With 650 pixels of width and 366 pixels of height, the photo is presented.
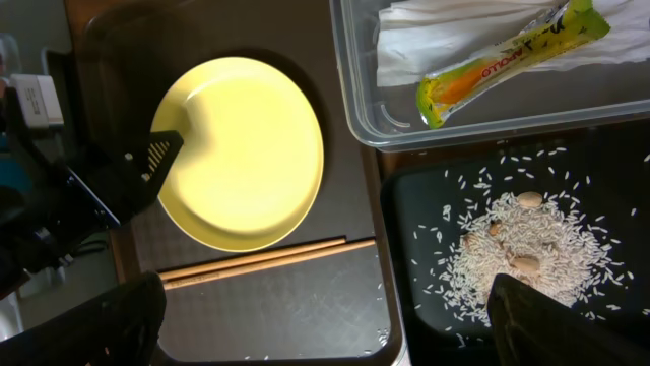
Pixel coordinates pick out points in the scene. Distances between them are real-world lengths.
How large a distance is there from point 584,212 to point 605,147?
0.053 m

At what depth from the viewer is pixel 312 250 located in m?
0.319

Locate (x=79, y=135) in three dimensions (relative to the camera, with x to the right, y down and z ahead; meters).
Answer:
(-0.272, -0.052, 0.367)

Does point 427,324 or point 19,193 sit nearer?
point 19,193

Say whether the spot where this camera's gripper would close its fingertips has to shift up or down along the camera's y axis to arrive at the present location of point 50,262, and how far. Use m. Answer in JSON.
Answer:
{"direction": "down", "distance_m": 0.023}

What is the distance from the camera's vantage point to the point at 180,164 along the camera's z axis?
0.346m

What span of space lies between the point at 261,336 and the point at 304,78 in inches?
10.32

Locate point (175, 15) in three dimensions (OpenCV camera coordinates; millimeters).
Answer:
(-150, -169, 333)

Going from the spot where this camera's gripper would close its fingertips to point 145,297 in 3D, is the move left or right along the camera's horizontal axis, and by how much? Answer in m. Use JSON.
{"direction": "left", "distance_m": 0.046}

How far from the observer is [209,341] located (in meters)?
0.356

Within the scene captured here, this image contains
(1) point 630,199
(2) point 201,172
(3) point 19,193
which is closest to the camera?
(3) point 19,193

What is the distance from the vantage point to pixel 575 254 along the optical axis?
263mm

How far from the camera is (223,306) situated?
1.144 ft

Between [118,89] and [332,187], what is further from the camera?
[118,89]

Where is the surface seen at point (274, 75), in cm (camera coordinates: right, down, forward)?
(-4.5, -10.0, 31.1)

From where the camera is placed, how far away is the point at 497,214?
27.7 cm

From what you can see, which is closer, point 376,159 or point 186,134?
point 376,159

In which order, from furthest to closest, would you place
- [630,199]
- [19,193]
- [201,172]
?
[201,172] > [630,199] > [19,193]

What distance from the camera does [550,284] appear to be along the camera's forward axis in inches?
10.52

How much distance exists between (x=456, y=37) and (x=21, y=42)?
40.5 cm

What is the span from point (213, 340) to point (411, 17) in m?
0.368

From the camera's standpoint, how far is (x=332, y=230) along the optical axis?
313 millimetres

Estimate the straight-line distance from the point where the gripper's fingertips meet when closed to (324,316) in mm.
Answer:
247

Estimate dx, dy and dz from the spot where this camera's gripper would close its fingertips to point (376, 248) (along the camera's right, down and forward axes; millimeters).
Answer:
(50, 27, 209)

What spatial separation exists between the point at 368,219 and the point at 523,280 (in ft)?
0.451

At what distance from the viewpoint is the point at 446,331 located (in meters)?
0.293

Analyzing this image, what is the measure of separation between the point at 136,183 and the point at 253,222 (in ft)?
0.371
